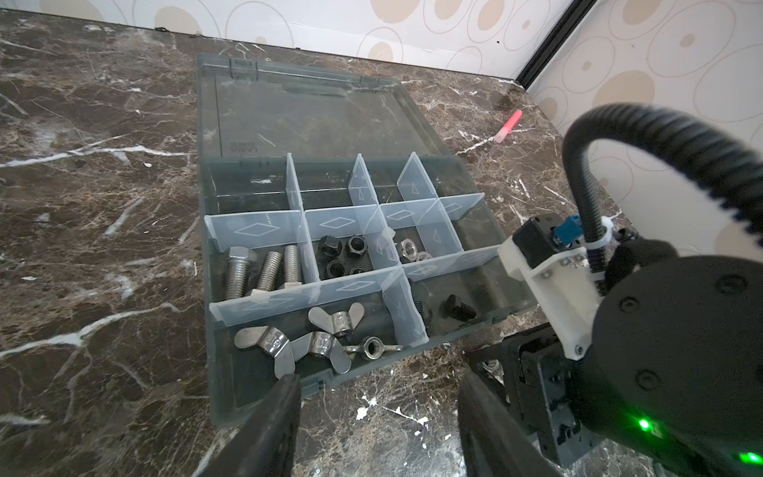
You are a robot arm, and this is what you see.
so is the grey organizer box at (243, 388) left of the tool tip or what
Yep.

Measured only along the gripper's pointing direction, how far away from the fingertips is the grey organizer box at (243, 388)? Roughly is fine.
Around 7 centimetres forward.

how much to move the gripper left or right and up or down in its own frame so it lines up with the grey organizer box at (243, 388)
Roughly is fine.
Move the gripper 10 centimetres left and 10 centimetres down.

